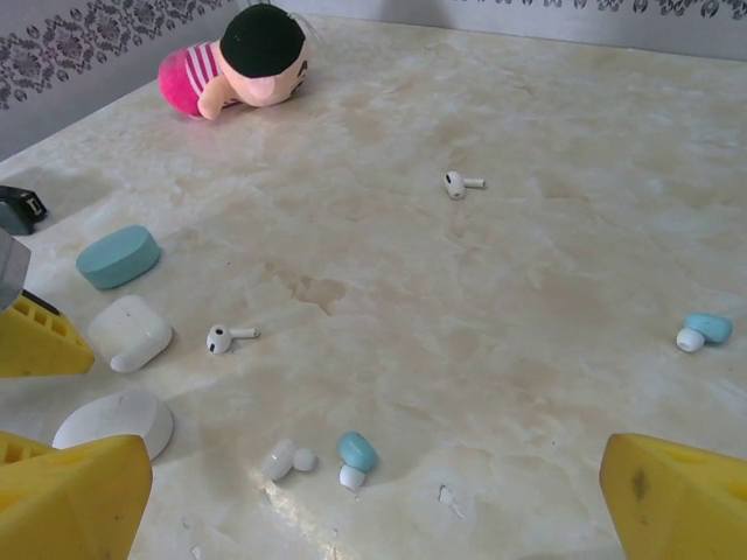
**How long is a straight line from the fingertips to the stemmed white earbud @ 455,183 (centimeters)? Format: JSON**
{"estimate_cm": 30}

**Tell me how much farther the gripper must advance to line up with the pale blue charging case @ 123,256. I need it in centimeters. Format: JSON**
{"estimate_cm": 26}

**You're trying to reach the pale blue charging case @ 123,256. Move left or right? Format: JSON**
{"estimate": "left"}

